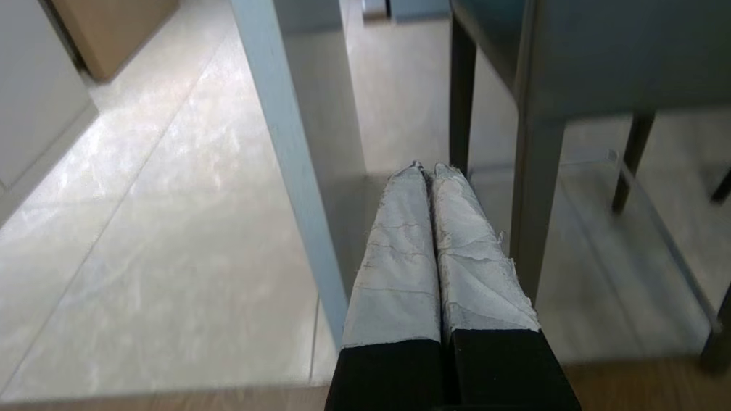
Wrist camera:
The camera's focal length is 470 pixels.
closest between point column 30, row 392 and point column 281, row 75 ... point column 281, row 75
closer to viewer point column 227, row 340 vs point column 98, row 79 ... point column 227, row 340
camera depth of point column 207, row 406 (millimeters) ... 861
range to point column 244, row 228 (millimeters) ... 1217
point column 235, row 131 depth (millimeters) ... 1592
